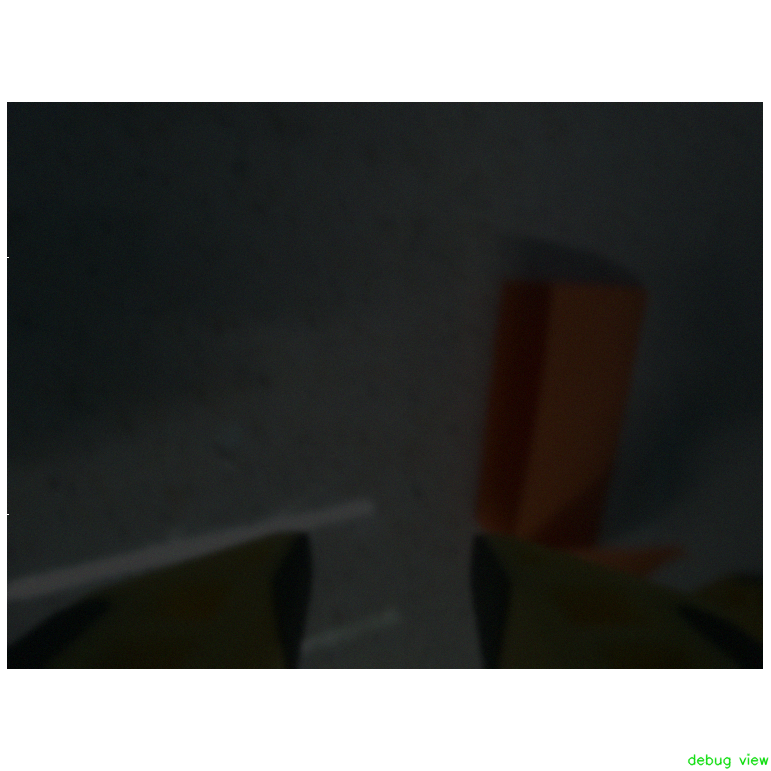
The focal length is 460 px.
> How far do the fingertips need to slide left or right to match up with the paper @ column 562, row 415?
6.8 cm right
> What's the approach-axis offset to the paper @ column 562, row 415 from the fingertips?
9.1 cm
